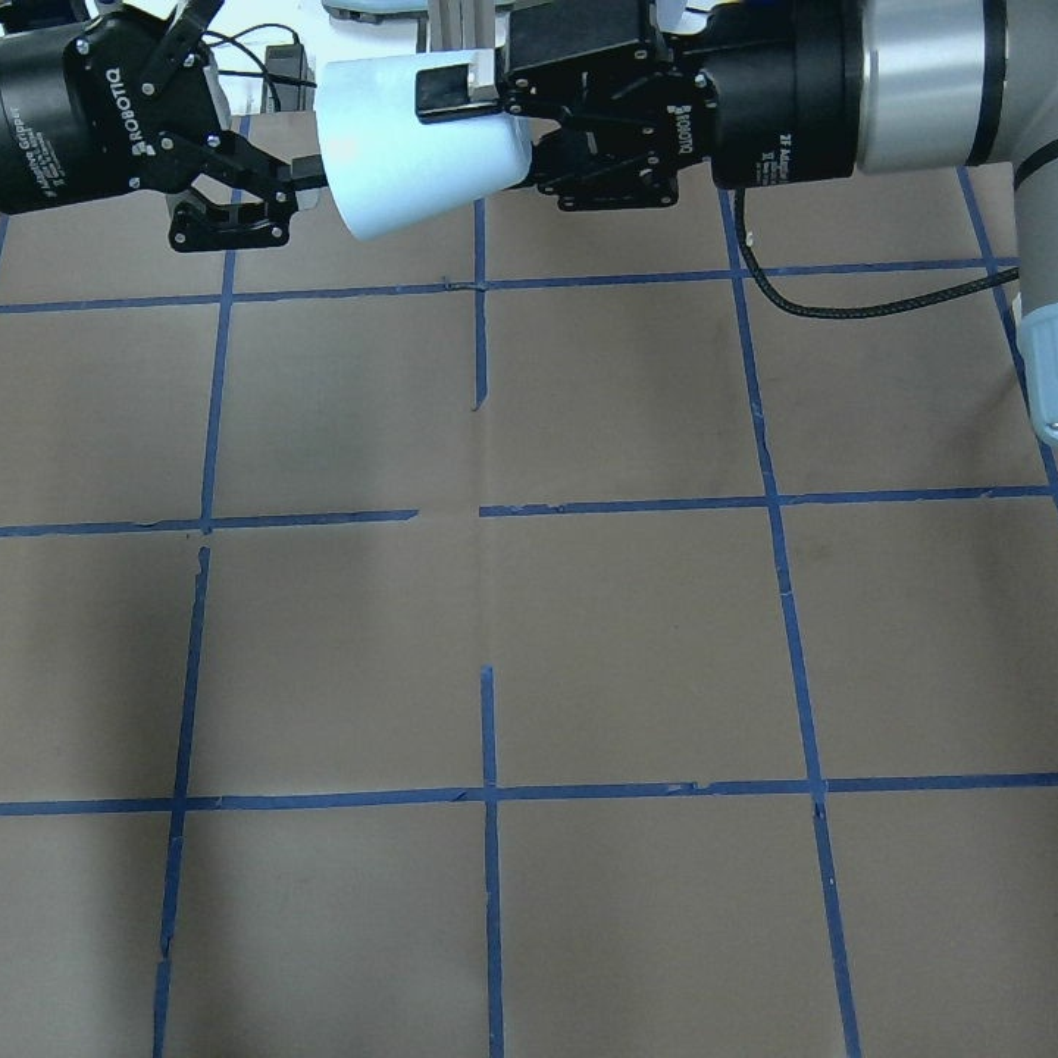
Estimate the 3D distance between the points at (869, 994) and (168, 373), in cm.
77.2
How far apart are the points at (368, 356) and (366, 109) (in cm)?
51.0
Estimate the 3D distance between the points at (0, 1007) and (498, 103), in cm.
70.3
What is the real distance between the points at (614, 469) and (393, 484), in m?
0.195
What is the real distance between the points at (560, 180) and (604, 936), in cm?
53.0
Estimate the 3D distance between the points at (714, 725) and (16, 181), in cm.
61.0
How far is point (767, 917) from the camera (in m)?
0.742
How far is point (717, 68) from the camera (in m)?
0.404
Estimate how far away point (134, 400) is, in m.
0.954
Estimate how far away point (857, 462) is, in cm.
88.9
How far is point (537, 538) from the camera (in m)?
0.871
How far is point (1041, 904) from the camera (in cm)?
74.0
